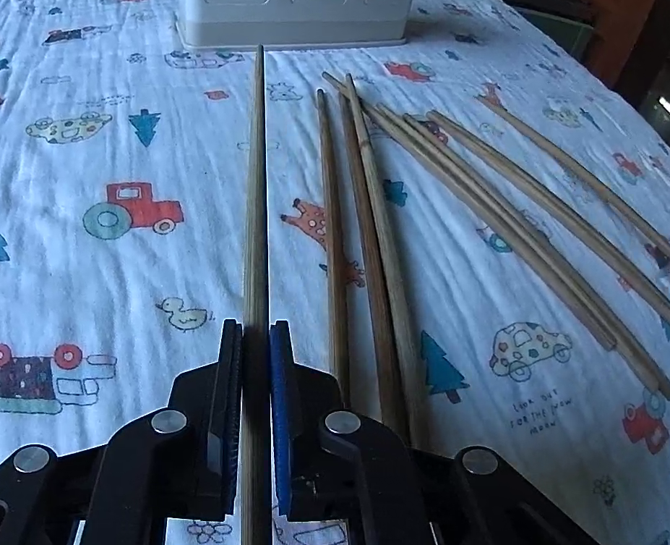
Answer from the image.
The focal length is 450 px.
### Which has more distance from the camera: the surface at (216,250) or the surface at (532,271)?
the surface at (532,271)

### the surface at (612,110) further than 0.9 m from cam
no

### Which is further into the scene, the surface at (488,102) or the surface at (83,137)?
the surface at (488,102)

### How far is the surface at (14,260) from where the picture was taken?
0.157 m

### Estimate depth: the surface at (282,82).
0.272 m

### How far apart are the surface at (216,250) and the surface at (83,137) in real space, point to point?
0.108 m

